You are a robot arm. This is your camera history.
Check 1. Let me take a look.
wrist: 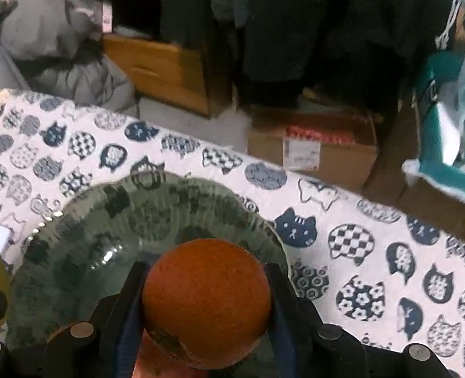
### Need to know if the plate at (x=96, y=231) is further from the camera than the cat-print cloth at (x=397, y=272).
Yep

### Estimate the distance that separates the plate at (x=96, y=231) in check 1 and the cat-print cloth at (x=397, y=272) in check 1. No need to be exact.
That's roughly 28 centimetres.

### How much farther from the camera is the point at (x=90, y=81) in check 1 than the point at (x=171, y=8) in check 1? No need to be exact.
The point at (x=90, y=81) in check 1 sits 26 centimetres further back.

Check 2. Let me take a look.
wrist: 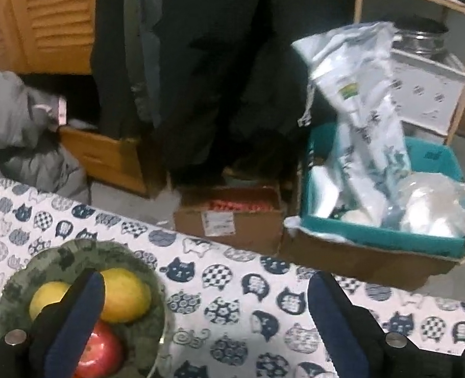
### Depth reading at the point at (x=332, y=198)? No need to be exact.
Looks like 57 centimetres.

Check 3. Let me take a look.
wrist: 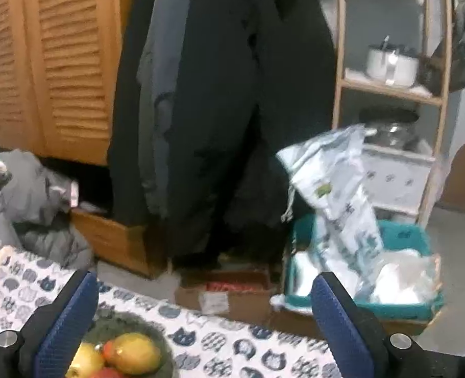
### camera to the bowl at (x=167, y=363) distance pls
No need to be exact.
39 centimetres, roughly.

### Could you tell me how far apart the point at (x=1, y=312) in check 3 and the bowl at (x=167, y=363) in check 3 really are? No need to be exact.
About 37 centimetres.

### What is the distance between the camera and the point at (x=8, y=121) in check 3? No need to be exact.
It's about 96 centimetres away.

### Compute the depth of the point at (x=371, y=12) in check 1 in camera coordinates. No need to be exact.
Approximately 40 centimetres.

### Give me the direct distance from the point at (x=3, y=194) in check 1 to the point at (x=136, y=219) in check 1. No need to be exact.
Close to 20 centimetres.

